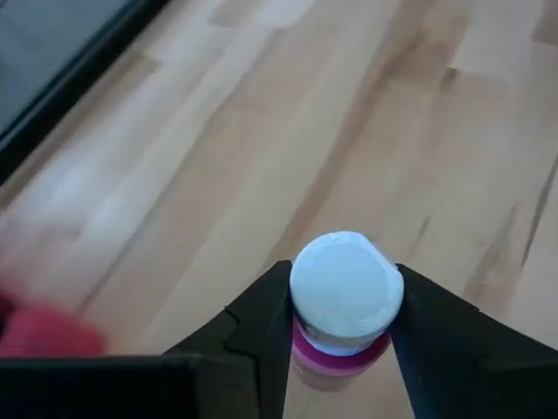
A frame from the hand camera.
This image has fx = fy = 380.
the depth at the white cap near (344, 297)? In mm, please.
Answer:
about 85 millimetres
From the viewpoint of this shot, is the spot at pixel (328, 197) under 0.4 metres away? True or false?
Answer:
true
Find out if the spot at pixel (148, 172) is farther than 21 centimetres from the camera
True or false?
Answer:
true
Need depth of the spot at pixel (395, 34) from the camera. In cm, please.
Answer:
about 29.1 centimetres
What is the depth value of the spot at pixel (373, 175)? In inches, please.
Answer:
about 9.4 inches
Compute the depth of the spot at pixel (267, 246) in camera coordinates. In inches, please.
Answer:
about 9.2 inches
